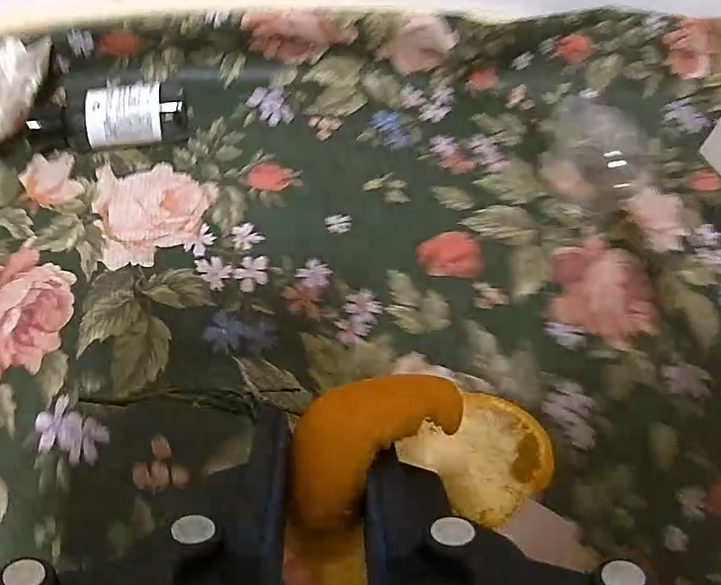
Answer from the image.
Input: Which is closest to the camera between the spot at pixel (x=549, y=199) and the spot at pixel (x=472, y=348)?
Output: The nearer to the camera, of the spot at pixel (x=549, y=199) and the spot at pixel (x=472, y=348), is the spot at pixel (x=472, y=348).
Input: Which is closest to the camera between the spot at pixel (x=475, y=265) and the spot at pixel (x=558, y=132)?
Output: The nearer to the camera, of the spot at pixel (x=475, y=265) and the spot at pixel (x=558, y=132), is the spot at pixel (x=475, y=265).
Input: How far is the spot at pixel (x=472, y=348) away from the spot at pixel (x=98, y=33)?
Output: The straight-line distance between the spot at pixel (x=472, y=348) and the spot at pixel (x=98, y=33) is 218 millimetres.
Input: From this vantage point, how far off is the spot at pixel (x=148, y=25)?
Output: The distance from the camera to the spot at pixel (x=148, y=25) comes out to 225 millimetres.
Input: How far does the spot at pixel (x=239, y=78) lie from the point of view of this shot?
Output: In camera coordinates, the spot at pixel (x=239, y=78) has a depth of 249 millimetres.
Input: In three-dimensional space, how far apart are the spot at pixel (x=239, y=78) and the spot at pixel (x=475, y=265)?
Output: From the spot at pixel (x=239, y=78) to the spot at pixel (x=475, y=265) it is 142 millimetres.
